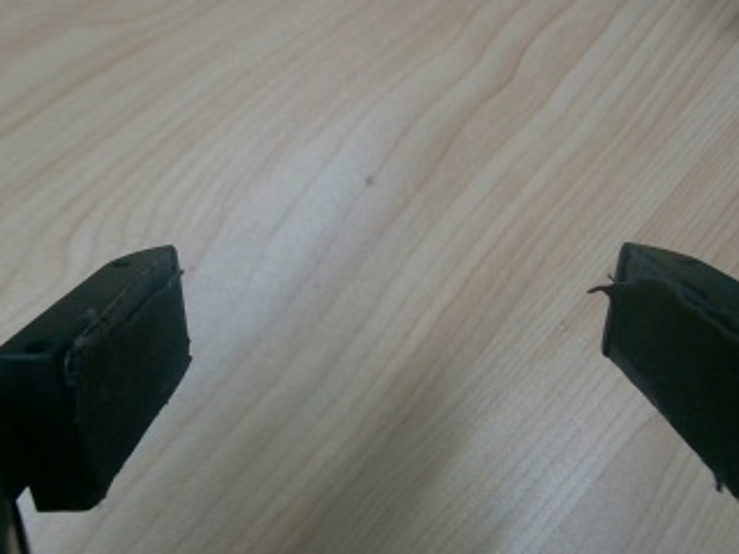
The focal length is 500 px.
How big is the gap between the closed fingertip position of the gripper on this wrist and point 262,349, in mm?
47

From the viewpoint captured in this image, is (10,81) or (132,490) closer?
(132,490)

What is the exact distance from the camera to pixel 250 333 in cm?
14.2

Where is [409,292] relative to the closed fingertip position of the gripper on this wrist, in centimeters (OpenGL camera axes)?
(0.4, 0.3, -3.7)

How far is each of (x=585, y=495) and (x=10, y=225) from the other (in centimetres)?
18.3

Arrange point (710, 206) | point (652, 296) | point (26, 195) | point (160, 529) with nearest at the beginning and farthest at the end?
point (652, 296) → point (160, 529) → point (26, 195) → point (710, 206)

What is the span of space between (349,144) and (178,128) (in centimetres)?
5.8

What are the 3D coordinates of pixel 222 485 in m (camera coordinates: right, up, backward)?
(-0.037, -0.053, -0.125)

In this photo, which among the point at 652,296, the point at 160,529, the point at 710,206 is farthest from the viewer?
the point at 710,206

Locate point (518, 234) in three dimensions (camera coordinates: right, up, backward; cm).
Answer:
(4.8, 1.4, -16.2)

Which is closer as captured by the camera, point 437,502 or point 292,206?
point 437,502

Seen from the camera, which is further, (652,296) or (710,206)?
(710,206)

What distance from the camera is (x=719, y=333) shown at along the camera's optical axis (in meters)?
0.070

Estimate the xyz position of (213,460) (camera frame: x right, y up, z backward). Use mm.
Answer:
(-40, -47, -127)

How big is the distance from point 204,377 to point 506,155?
4.83 inches

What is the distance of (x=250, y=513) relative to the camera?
0.405 ft

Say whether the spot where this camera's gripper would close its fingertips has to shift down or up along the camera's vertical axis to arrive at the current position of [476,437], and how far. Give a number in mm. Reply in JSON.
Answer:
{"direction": "down", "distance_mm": 36}

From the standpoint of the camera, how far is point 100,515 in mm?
120

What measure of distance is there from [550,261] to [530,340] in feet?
0.091

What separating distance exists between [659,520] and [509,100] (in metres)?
0.143

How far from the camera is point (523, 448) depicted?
135mm

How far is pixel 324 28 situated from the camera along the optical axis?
0.637 ft

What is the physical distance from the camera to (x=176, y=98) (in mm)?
174

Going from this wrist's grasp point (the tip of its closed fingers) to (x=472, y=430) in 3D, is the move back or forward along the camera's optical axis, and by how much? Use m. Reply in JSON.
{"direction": "forward", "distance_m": 0.022}

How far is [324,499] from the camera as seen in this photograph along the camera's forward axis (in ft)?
0.414

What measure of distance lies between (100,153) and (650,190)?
0.187 m

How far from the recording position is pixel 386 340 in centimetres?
14.4
